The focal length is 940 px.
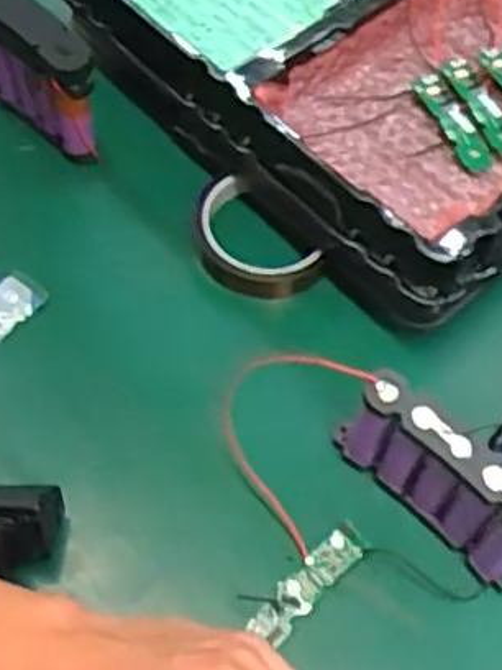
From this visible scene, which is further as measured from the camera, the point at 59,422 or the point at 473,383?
the point at 473,383

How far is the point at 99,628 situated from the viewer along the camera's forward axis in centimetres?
43.4

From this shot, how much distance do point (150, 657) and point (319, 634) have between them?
0.413 ft

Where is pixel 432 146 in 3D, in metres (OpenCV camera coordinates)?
(0.116, -0.121, 0.598)

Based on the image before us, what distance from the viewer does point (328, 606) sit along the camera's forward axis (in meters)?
0.507

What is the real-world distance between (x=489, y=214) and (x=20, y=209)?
31.3cm

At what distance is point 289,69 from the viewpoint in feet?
1.956

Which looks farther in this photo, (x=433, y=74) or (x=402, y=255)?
(x=433, y=74)

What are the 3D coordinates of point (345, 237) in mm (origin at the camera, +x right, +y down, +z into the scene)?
(56, -58, 556)

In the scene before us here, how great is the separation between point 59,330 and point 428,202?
24.0 centimetres

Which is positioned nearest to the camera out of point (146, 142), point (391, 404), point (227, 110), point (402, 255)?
point (391, 404)

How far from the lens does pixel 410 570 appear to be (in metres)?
0.515

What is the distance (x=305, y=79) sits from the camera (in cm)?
60.5

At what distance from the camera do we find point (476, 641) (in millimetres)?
509

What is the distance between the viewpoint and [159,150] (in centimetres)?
65.6

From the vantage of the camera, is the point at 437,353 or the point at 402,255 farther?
the point at 437,353

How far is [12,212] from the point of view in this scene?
2.088ft

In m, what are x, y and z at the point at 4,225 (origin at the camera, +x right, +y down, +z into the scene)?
(-0.166, -0.073, 0.628)

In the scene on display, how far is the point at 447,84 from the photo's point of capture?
2.024ft

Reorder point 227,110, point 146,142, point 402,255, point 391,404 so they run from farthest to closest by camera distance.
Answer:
point 146,142 → point 227,110 → point 402,255 → point 391,404

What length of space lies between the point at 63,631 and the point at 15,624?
22mm

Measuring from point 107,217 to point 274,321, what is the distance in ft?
0.458

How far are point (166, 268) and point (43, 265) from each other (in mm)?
80
